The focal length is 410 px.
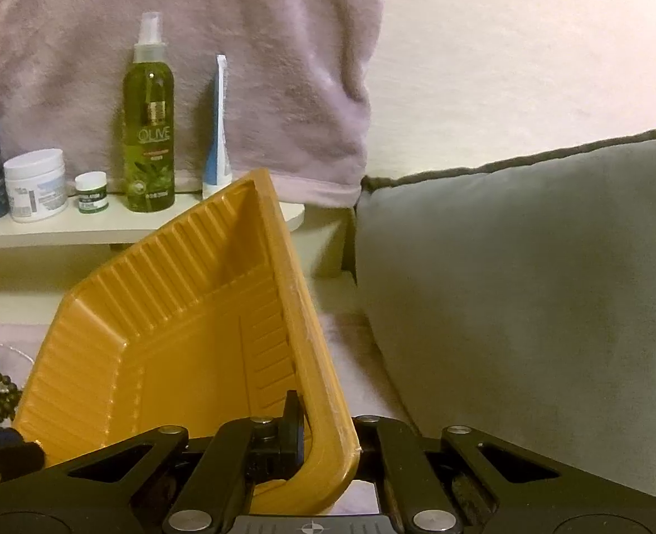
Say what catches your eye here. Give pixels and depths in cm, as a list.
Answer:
- pink towel (174, 26): 31.7 cm
- grey pillow (564, 305): 20.6 cm

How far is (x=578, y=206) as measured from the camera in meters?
0.21

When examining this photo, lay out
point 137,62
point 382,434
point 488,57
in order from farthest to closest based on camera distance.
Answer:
point 488,57 → point 137,62 → point 382,434

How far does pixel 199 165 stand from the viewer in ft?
1.26

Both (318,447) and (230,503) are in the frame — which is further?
(318,447)

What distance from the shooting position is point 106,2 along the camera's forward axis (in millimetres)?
287

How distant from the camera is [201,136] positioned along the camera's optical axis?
372mm

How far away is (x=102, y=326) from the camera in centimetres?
29.4

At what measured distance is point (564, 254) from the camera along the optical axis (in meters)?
0.21

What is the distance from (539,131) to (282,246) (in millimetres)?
450

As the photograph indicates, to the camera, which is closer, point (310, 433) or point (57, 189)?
point (310, 433)

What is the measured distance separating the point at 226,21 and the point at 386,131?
0.695 ft

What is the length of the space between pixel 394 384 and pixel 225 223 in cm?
18.0

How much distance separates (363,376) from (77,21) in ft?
1.38

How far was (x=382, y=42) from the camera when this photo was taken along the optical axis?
398mm

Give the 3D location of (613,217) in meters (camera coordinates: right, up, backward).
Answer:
(0.158, 0.030, -0.191)

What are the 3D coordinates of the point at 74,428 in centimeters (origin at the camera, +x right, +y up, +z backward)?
(-15.6, -9.7, -20.9)

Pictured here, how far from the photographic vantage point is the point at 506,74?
1.428 feet
